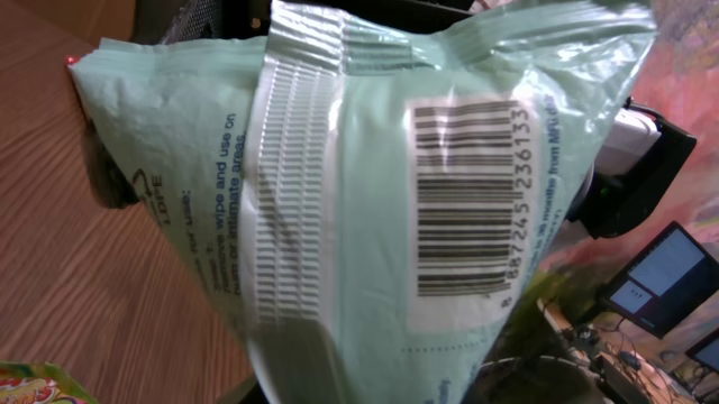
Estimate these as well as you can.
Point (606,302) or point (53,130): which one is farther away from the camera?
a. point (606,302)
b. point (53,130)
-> a.
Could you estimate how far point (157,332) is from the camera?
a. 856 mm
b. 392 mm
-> b.
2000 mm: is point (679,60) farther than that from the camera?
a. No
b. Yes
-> a.
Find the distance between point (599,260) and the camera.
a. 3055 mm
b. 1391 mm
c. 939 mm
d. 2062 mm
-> b.
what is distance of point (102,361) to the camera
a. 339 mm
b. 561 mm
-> a.
